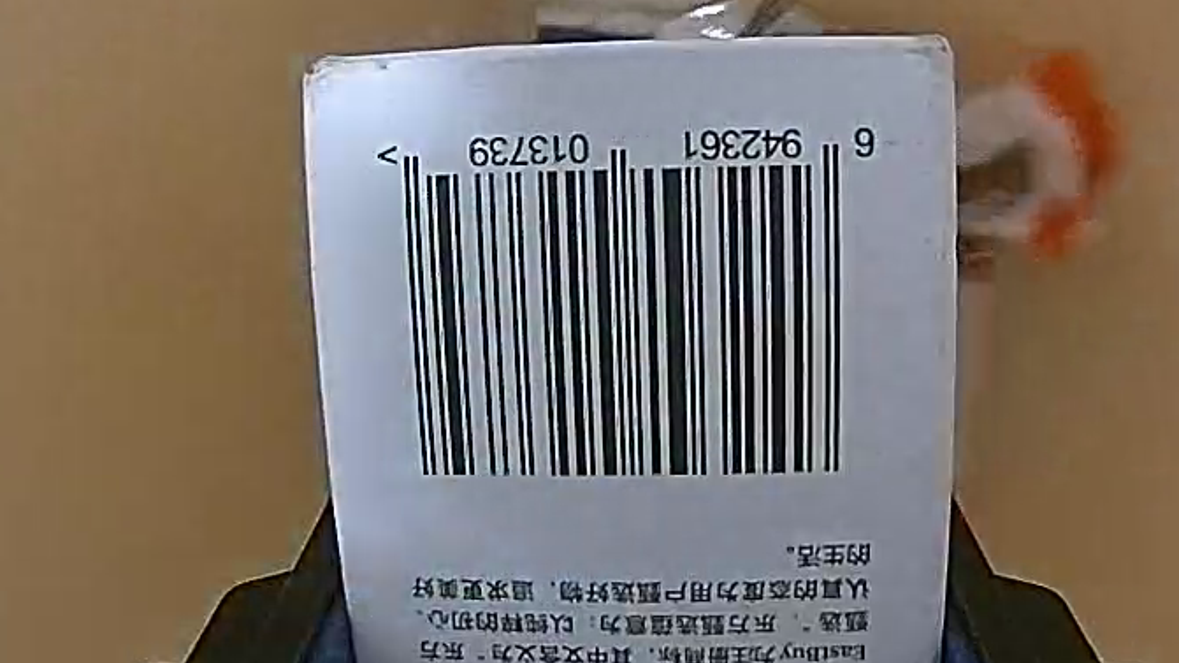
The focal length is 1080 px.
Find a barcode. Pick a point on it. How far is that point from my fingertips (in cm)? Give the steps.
Where the fingertips would meet: at (658, 515), depth ≈ 12.9 cm
Barcode: at (638, 403), depth ≈ 9.5 cm
Forward = object depth - fingertip depth = 9.5 - 12.9 = -3.4 cm
Right of the fingertips ≈ -0.2 cm
Down from the fingertips ≈ -2.0 cm
Distance = √(forward² + right² + down²) = √((-3.4)² + (-0.2)² + (-2.0)²) = 3.9 cm
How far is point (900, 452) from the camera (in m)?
0.094
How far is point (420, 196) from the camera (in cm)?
9.5
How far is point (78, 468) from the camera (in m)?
0.386
